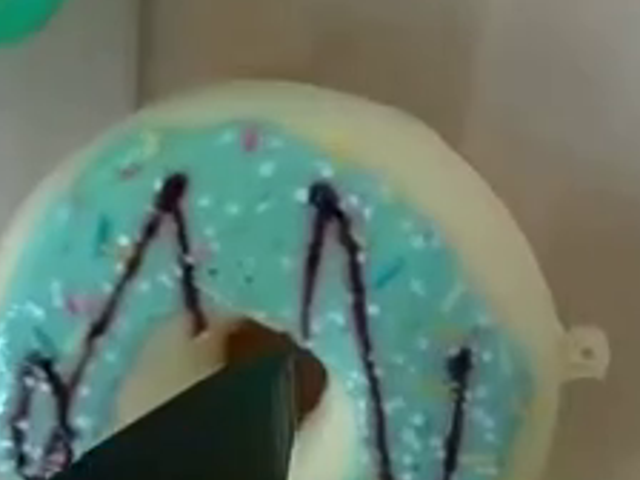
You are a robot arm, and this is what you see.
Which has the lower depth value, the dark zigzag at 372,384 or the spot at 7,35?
That's the spot at 7,35.
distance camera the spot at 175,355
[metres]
It's roughly 0.130 metres from the lens.
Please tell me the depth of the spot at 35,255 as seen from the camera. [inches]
4.9 inches or so.
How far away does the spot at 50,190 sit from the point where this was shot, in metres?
I'd estimate 0.127 metres.
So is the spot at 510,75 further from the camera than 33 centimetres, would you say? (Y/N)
N
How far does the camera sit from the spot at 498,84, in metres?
Estimated at 0.138 metres.
